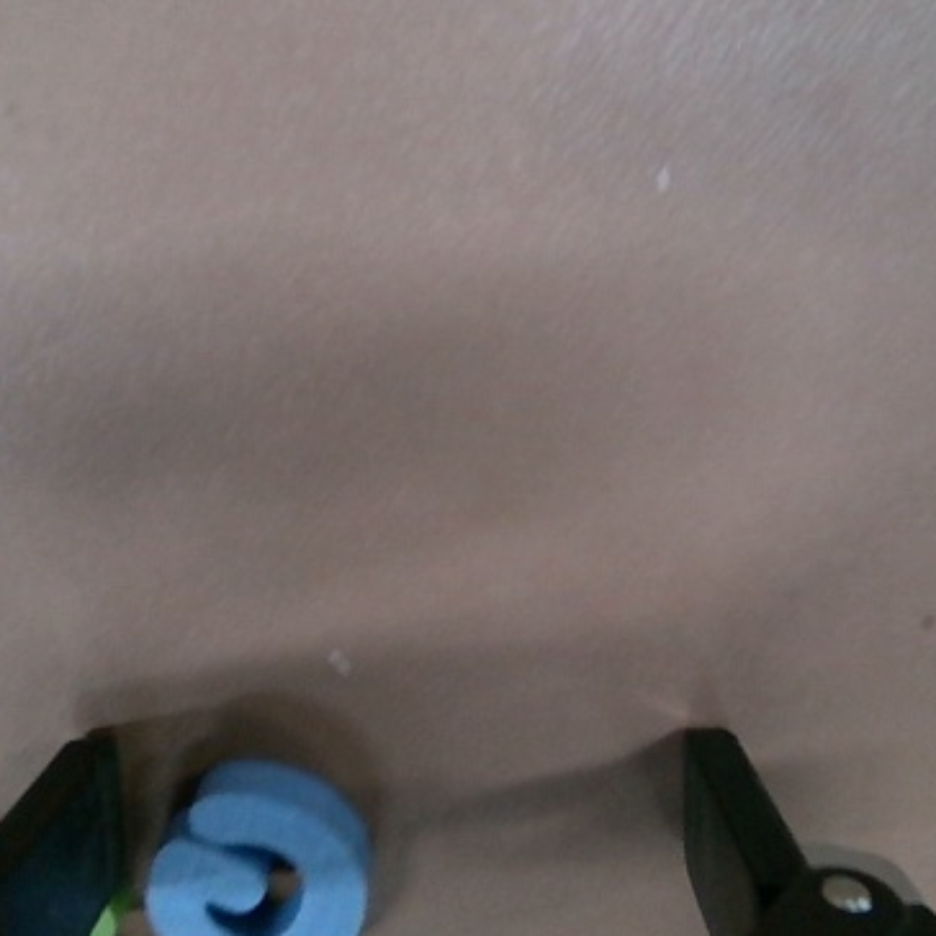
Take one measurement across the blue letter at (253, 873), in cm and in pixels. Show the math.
Real size ~ 3.1 cm
Opposite edges: (167, 830), (360, 927)
Size in pixels = sqrt((360 - 167)**2 + (927 - 830)**2) = 216 px
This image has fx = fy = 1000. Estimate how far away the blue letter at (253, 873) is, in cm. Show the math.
Depth = focal length * real size / size in pixels = 1000 * 3.1 / 216 = 14.4 cm
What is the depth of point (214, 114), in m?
0.127
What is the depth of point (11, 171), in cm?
13.0
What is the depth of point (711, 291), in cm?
13.0
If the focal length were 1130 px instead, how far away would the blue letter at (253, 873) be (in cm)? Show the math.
Depth = focal length * real size / size in pixels = 1130 * 3.1 / 216 = 16.2 cm
